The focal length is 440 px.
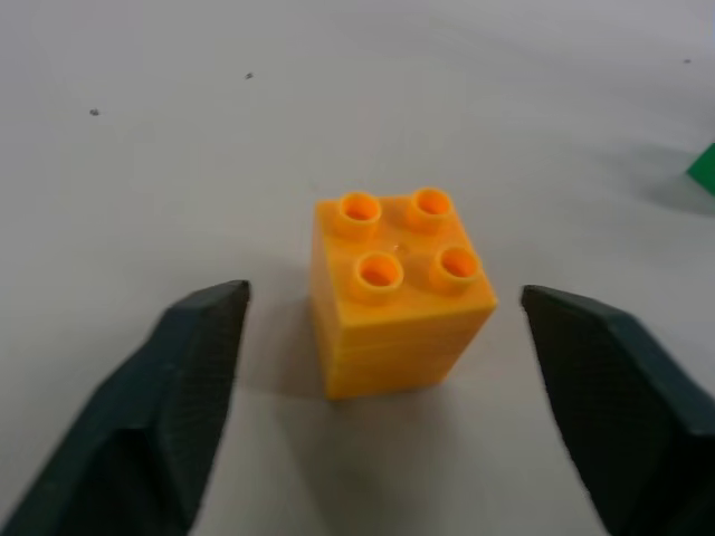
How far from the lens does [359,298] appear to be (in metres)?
0.089

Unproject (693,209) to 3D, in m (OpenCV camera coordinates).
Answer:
(0.135, -0.024, 0.174)

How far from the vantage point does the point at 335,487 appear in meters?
0.100

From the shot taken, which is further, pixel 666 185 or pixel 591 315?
pixel 666 185

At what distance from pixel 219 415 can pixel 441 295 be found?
4.9 cm

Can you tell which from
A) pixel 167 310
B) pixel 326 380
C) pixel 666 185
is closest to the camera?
pixel 167 310

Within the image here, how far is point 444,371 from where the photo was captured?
11.1cm

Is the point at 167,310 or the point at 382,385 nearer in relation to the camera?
the point at 167,310

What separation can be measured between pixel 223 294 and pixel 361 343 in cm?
3.0

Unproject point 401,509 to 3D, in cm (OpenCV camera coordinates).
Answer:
(1.0, 5.4, 9.8)

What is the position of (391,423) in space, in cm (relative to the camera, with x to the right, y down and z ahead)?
(0.9, 3.9, 11.1)

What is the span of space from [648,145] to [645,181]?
2.7cm

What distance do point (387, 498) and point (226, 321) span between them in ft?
0.179

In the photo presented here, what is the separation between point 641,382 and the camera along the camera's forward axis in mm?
64

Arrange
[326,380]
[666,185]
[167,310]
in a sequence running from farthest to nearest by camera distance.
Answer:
1. [666,185]
2. [326,380]
3. [167,310]

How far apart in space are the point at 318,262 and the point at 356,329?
2.7cm

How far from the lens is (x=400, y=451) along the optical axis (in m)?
0.107

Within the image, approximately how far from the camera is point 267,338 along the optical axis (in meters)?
0.121

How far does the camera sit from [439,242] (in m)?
0.102

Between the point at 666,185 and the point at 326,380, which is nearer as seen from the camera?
the point at 326,380

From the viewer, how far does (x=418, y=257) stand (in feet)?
0.324

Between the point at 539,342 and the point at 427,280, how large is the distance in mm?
29

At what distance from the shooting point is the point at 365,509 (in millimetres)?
98
